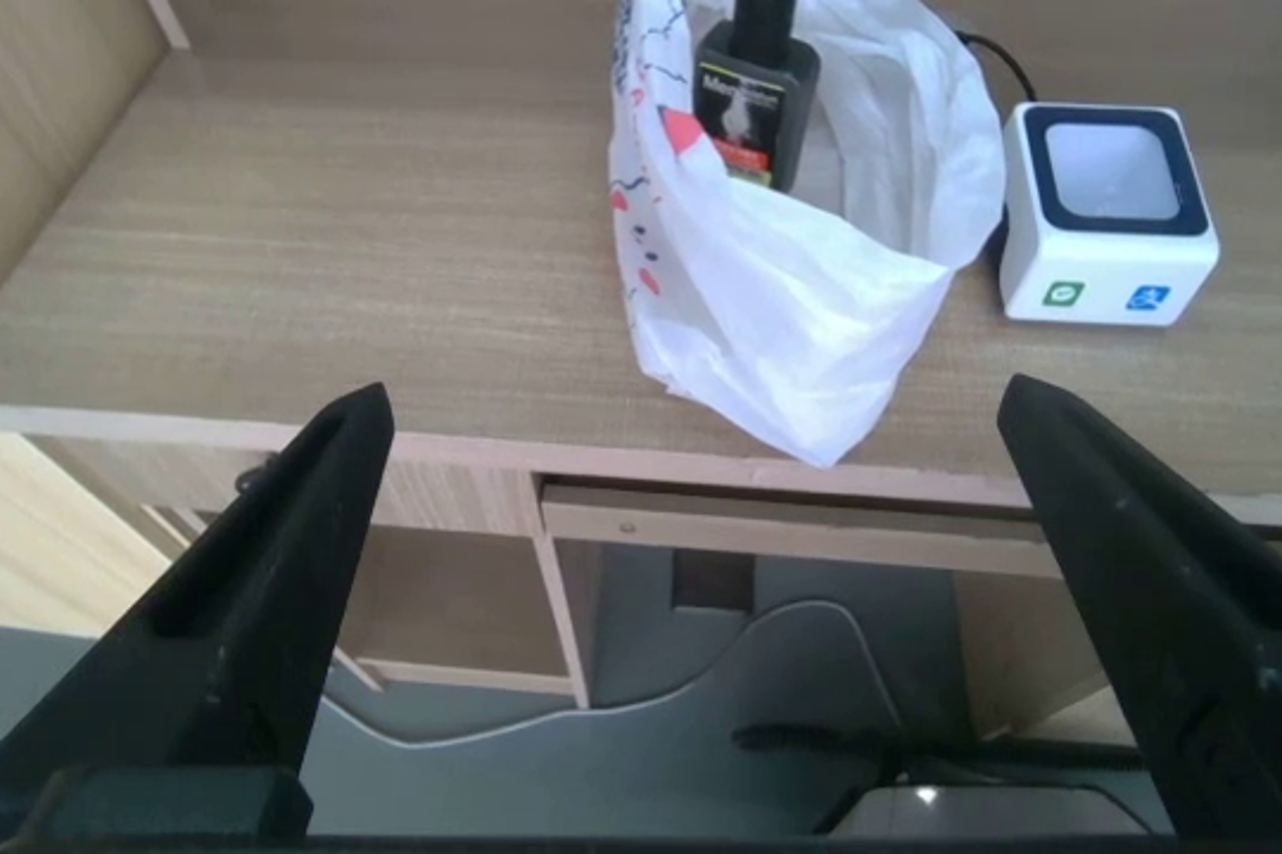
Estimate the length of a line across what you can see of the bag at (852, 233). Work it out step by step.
True size: about 17.9 cm
Endpoints: (616, 233), (988, 233)
Size in the image = 988 - 616 = 372 px
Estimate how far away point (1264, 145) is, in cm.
49.5
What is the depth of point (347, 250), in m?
0.45
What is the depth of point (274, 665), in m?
0.09
